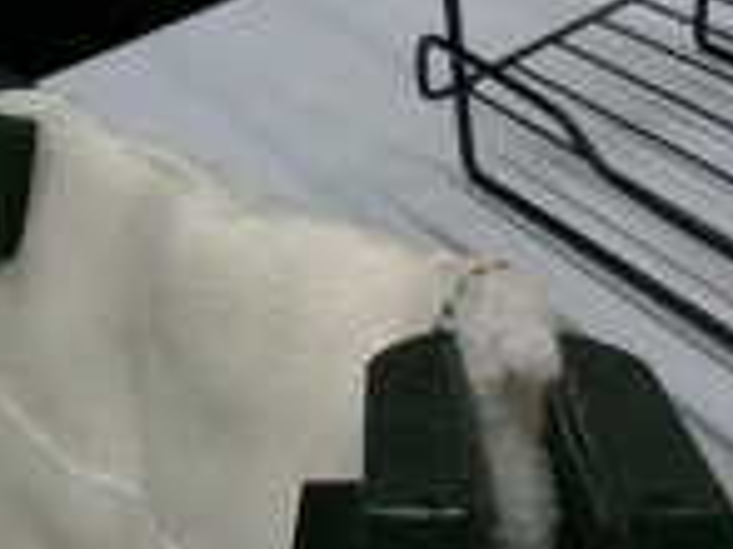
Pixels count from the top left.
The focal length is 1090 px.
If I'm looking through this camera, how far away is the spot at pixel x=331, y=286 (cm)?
12.0 cm
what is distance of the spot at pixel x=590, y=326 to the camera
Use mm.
284 mm
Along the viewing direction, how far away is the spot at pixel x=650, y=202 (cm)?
31.7 cm
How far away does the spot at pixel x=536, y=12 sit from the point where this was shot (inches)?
16.3 in
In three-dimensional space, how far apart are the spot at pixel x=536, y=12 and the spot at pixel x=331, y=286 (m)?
0.317 m
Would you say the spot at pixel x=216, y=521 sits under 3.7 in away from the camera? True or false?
False
